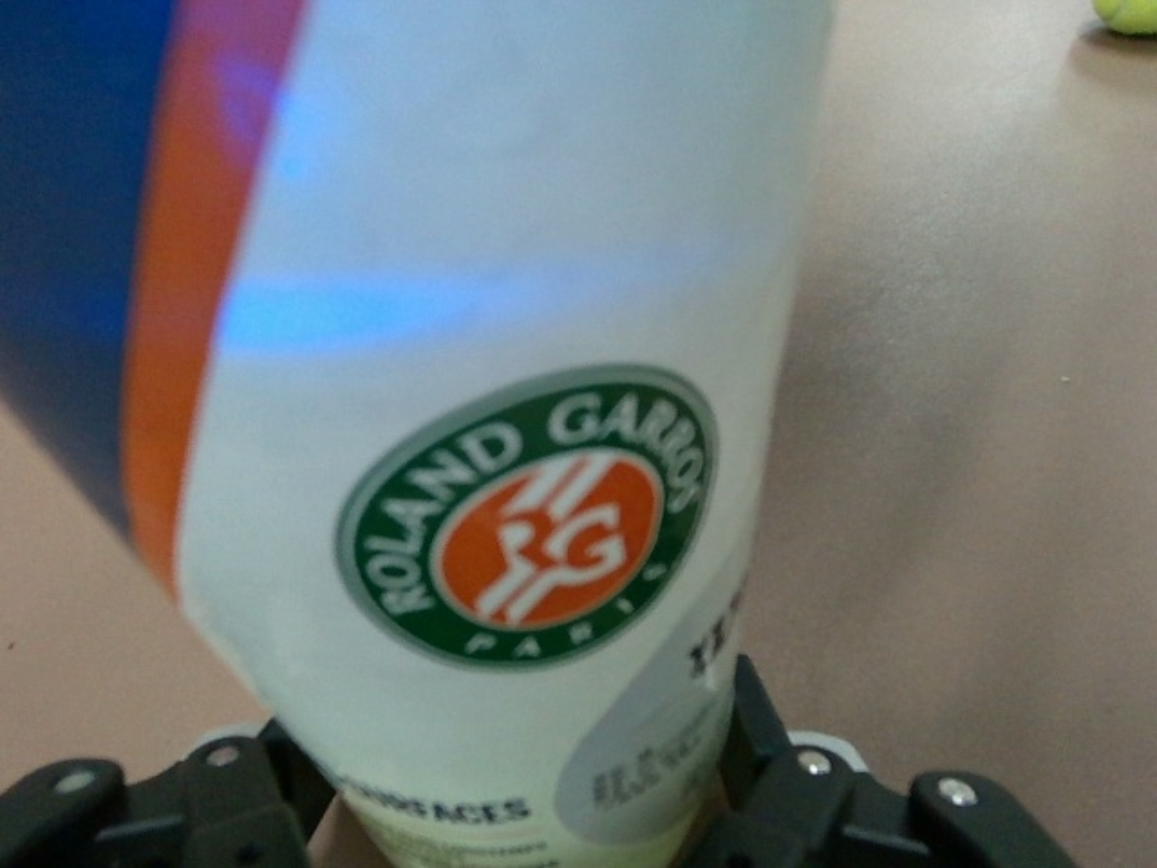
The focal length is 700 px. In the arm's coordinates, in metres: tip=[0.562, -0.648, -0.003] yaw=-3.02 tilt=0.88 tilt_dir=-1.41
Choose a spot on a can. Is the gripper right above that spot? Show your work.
Can: at (526, 362)
Going straight down, the gripper lands at: (540, 706)
Error right in the picture ≈ 0.013 m
Error up in the picture ≈ -0.028 m (as if seen from straight overhead; perspective puts the point's pixel above the landing spot)
Picture right, in the arm's axes = (cos(yaw), sin(yaw)) = (cos(-3.02), sin(-3.02)) = (-0.993, -0.121)
Picture up, in the arm's axes = (-sin(yaw), cos(yaw)) = (0.121, -0.993)
Move = error right * picture right + error up * picture up = 0.013 * (-0.993, -0.121) + (-0.028) * (0.121, -0.993) = (-0.016, 0.026) m
Goal = tip + move = (0.562, -0.648) + (-0.016, 0.026) = (0.546, -0.622) m
Distance to move = sqrt((-0.016)^2 + 0.026^2) = 0.031 m
Lined up (within 0.02 m)? 0.031 >= 0.02, so no
